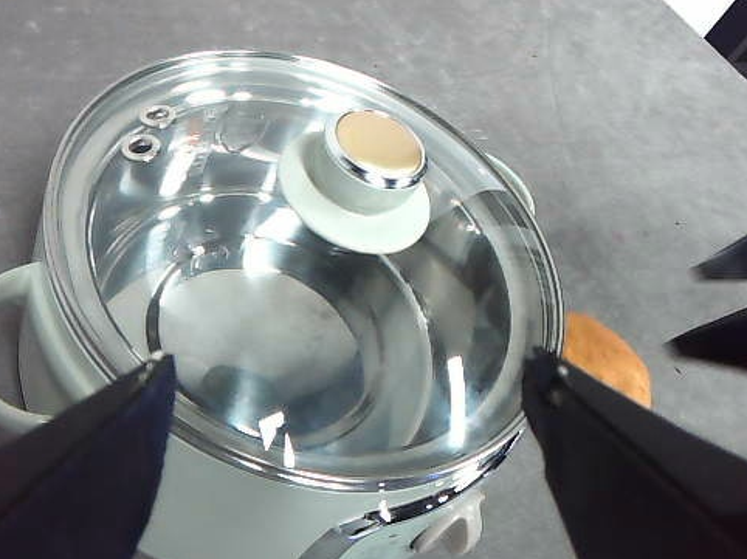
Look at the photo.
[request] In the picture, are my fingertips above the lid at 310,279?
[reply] no
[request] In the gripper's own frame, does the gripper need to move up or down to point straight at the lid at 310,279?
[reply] down
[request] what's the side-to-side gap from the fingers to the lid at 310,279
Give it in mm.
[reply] 26 millimetres to the left
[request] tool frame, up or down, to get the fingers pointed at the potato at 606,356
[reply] down
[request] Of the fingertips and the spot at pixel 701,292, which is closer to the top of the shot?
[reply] the spot at pixel 701,292
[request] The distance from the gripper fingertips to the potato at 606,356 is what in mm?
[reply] 359 millimetres
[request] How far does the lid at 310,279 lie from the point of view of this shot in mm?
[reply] 448 millimetres
